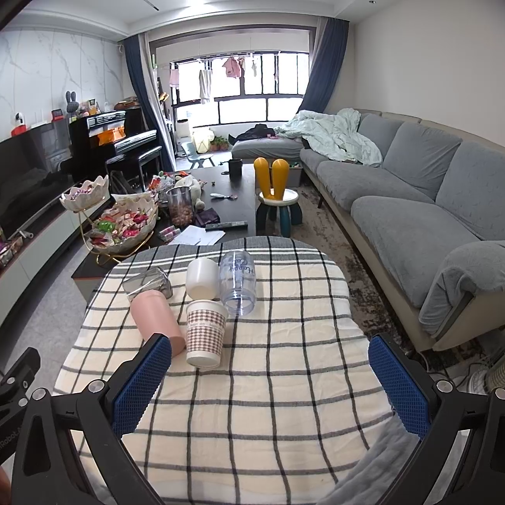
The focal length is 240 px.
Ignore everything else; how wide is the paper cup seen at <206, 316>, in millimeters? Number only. 57
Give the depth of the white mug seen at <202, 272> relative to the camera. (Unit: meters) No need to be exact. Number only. 0.43
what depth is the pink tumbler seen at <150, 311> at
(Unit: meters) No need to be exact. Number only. 0.35
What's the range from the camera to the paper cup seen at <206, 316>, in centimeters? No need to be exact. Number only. 35
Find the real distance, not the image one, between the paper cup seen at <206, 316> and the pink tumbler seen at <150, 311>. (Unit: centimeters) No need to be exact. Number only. 10
